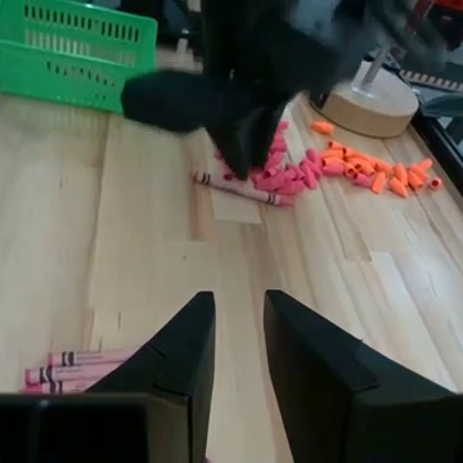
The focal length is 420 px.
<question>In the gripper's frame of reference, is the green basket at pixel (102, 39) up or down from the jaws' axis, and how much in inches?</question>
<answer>Jog 3.8 inches up.</answer>
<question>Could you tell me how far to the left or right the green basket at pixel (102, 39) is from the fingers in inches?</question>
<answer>Estimate: 5.0 inches left.</answer>
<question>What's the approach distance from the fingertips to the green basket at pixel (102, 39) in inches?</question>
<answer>16.2 inches or so.</answer>
